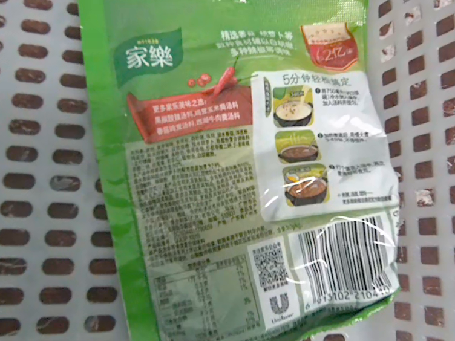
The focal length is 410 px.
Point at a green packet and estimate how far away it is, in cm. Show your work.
Pixel: (252, 187)
Edge pixels: (105, 199), (389, 160)
Span in the image = √((389 - 105)² + (199 - 160)²) = 287 px
True span ≈ 11.1 cm
Distance = focal length · true span / span in the image = 410 · 11.1 / 287 = 15.9 cm
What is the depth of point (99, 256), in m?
0.152
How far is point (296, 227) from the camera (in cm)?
15.3
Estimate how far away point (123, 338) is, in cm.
15.0
